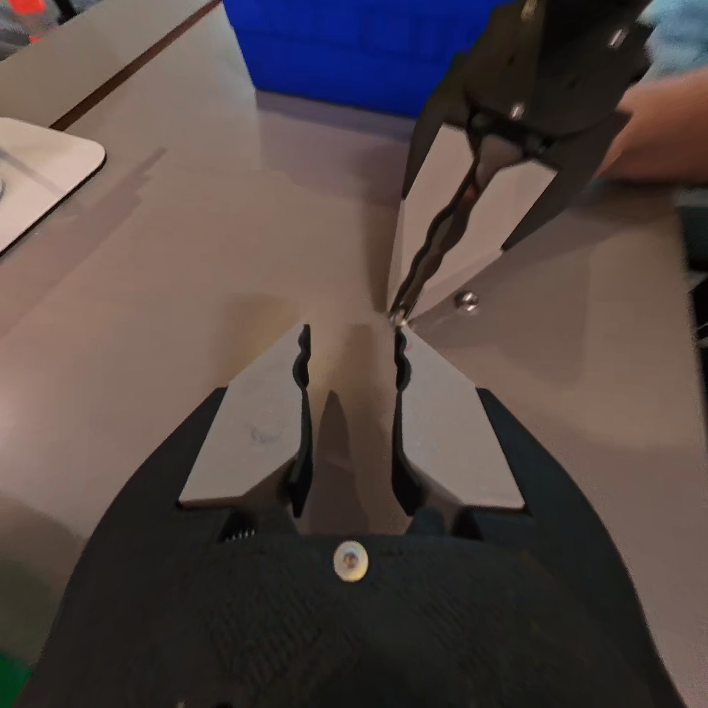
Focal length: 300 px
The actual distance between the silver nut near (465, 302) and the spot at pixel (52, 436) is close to 27.9 cm.
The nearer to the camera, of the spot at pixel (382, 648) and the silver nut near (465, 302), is the spot at pixel (382, 648).
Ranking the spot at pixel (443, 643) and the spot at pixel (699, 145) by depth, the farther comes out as the spot at pixel (699, 145).
